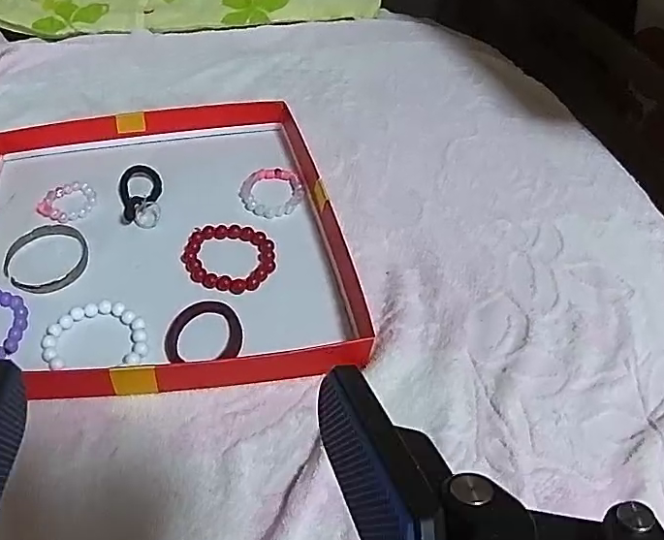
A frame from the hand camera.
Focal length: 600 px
Out of the red-rimmed tray at pixel (337, 249) and pixel (45, 1), which one is the farther away? Write "NOT_FOUND" for anything that's not in the picture. -> pixel (45, 1)
From where this photo was taken, how far away is pixel (166, 256) in cm? Number only. -> 40.1
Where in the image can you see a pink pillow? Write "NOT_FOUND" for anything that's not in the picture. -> NOT_FOUND
How far is pixel (428, 150) from me, looking through this camera in cm? Number only. -> 54.2
